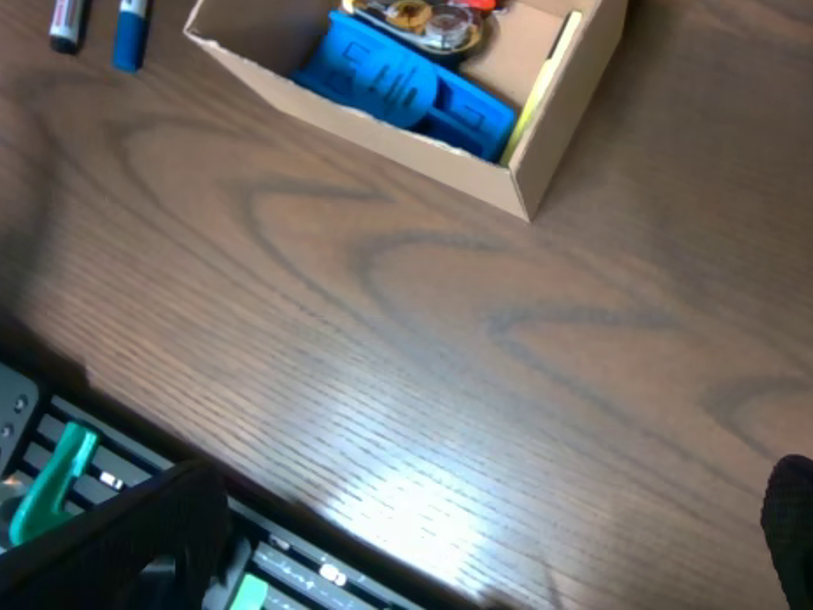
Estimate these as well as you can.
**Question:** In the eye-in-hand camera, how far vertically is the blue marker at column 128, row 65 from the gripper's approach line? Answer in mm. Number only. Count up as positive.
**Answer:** 52

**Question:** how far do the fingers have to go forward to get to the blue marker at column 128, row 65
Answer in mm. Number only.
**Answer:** 352

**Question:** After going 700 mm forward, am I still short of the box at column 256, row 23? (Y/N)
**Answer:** N

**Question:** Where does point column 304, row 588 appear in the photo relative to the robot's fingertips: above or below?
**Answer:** below

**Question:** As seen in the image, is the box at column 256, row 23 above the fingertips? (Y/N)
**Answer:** Y

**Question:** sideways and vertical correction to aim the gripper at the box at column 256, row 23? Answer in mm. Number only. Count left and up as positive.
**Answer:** 140, 77

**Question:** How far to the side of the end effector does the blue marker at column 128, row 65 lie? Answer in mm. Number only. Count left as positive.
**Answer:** 256

